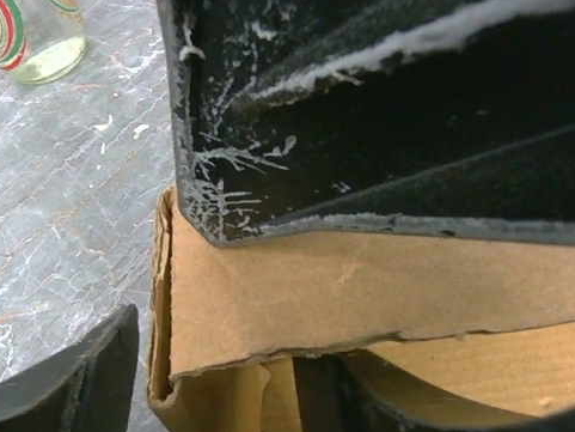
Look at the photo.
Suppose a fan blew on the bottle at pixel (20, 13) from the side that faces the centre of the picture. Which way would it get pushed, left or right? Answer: left
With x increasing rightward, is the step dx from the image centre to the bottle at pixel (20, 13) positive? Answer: no
